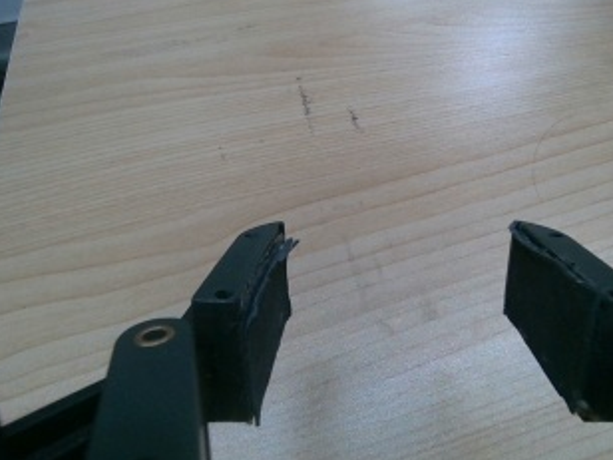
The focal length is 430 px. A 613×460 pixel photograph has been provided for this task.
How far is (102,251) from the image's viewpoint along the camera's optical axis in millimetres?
181

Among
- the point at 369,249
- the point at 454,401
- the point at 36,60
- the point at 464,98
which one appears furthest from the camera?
the point at 36,60

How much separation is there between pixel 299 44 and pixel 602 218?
0.18m

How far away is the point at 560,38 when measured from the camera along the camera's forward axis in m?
0.22

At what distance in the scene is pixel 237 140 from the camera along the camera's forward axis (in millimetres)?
206

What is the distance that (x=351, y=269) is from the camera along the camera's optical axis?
162mm

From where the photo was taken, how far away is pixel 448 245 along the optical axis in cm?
16.3

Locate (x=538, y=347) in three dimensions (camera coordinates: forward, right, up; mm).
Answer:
(87, 49, -25)

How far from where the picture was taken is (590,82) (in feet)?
0.66

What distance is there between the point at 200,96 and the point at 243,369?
18.0 centimetres

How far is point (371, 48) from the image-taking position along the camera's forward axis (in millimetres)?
233

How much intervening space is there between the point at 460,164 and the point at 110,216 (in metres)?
0.15

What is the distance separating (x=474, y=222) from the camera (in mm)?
167

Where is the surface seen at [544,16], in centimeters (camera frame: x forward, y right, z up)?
(23.5, 13.7, 12.3)

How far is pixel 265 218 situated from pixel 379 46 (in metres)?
0.12

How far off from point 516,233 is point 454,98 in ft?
0.43

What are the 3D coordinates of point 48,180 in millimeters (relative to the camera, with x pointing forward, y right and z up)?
(205, -114, 22)

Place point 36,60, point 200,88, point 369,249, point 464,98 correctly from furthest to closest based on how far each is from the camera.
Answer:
point 36,60, point 200,88, point 464,98, point 369,249

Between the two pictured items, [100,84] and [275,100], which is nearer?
[275,100]

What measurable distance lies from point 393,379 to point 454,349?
0.02m

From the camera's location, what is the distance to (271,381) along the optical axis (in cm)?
14.4

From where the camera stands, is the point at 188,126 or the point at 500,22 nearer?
the point at 188,126

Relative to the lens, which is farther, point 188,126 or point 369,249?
point 188,126
